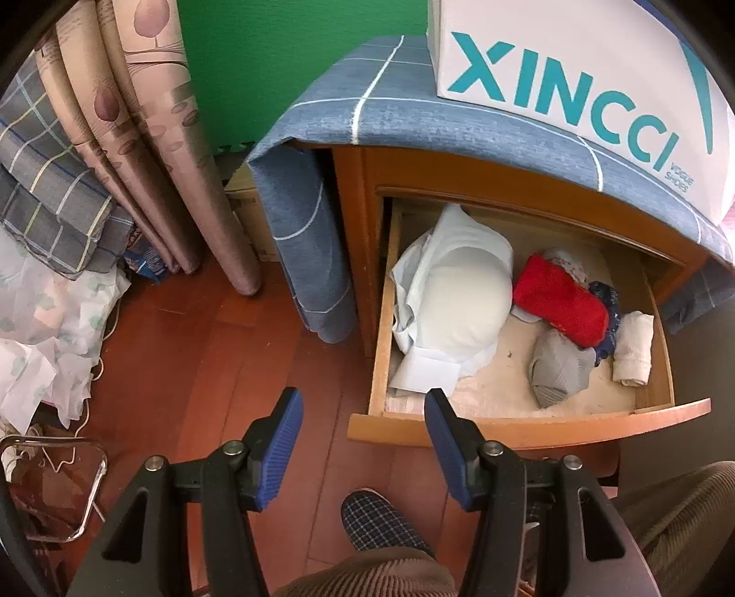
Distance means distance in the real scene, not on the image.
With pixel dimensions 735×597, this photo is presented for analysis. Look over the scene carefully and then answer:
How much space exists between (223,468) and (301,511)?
0.488 meters

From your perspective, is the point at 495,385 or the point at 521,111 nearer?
the point at 521,111

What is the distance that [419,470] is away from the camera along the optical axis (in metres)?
0.455

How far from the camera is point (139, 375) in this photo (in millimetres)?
557

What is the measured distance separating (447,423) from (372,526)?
1.320 feet

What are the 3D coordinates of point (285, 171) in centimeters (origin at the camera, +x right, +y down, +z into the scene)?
(-4.5, -8.4, 14.3)

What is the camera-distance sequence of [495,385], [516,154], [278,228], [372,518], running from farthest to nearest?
[372,518] → [495,385] → [278,228] → [516,154]

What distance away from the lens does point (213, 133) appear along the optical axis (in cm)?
52.9

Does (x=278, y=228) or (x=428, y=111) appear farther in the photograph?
(x=278, y=228)

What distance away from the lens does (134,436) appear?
0.481 m

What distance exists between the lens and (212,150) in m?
0.577

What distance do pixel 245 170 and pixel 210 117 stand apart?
0.699ft

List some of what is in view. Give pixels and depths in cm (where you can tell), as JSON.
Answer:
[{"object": "white shoebox", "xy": [574, 68]}, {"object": "drawer", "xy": [528, 429], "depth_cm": 12.9}, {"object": "blue checked cloth", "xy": [368, 105], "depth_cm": 10.5}, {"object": "small cream roll", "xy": [633, 344]}]

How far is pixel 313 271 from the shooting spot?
23.3 cm

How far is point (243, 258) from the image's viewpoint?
0.533m

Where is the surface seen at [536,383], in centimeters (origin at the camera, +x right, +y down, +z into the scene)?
(17.7, 6.8, 24.4)

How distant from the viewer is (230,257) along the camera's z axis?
509 mm

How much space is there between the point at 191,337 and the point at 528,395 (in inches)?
27.22
